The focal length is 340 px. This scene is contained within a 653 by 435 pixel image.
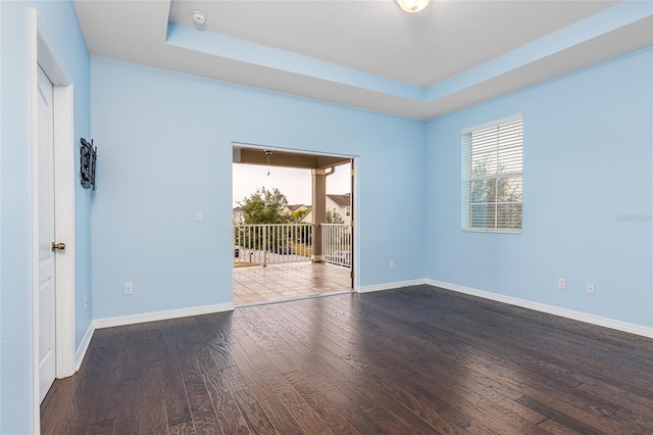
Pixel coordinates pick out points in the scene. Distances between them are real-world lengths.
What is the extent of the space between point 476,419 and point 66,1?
364 centimetres

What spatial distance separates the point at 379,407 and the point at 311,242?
6.32 metres

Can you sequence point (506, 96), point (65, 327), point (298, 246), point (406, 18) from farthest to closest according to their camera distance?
point (298, 246) → point (506, 96) → point (406, 18) → point (65, 327)

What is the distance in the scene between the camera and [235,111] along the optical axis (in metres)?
3.92

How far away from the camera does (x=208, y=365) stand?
2.50 metres

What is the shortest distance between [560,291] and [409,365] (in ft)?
7.58

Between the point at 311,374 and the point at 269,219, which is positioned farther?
the point at 269,219

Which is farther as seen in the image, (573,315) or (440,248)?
(440,248)

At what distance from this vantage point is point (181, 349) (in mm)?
2777

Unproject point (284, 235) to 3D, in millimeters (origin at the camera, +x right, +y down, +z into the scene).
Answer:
(-985, 415, 7855)

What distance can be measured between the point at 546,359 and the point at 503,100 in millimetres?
3141

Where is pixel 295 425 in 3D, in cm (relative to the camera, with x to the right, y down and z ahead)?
(-16, 110, 179)

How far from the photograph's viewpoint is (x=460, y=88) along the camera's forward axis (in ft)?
13.4

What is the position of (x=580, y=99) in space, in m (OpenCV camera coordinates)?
(2.66, -1.23, 3.54)

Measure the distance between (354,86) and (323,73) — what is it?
42 centimetres

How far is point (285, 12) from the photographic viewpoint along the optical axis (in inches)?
113

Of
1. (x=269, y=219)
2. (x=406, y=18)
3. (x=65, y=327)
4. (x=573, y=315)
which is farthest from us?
(x=269, y=219)

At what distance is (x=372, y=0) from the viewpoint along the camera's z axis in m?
2.70

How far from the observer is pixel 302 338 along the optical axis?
9.98ft

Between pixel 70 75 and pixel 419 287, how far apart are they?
186 inches

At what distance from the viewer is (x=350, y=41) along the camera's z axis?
3318 millimetres

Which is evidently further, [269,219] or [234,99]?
[269,219]

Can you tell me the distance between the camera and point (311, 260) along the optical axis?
8.14m
